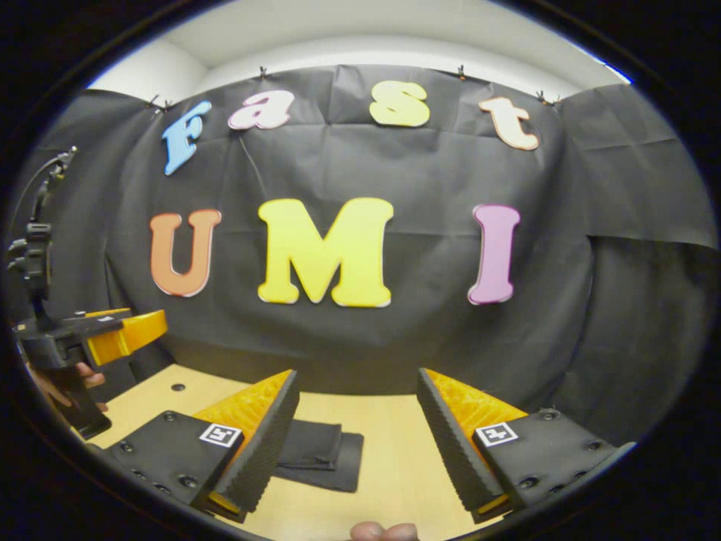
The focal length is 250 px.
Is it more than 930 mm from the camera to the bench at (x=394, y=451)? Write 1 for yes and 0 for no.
0
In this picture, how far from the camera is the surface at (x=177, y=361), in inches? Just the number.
21.2
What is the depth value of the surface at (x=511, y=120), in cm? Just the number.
53.1
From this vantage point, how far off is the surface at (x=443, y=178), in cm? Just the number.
54.0
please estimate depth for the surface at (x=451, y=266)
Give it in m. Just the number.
0.546
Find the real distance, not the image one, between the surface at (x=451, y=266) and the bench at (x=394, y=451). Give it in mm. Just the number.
516
